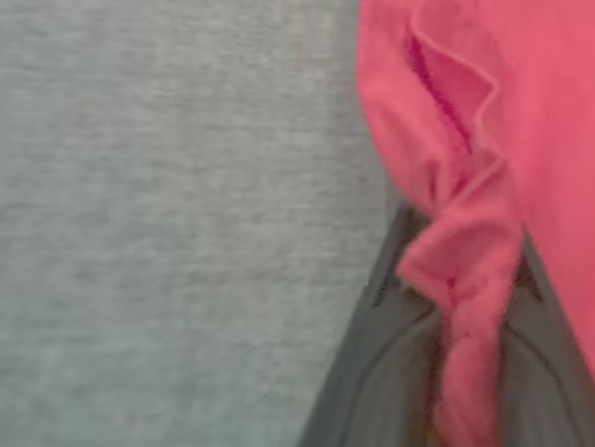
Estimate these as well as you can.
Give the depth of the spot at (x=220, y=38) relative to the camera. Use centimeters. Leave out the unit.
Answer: 13.5
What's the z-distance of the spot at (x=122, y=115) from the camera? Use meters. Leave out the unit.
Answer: 0.124
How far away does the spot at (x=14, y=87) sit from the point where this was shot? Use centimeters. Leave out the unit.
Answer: 12.8
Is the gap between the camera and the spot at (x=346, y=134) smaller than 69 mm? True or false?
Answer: False.
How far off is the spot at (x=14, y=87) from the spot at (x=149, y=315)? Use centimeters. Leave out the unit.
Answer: 5.3
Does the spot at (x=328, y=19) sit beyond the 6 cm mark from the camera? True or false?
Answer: True.
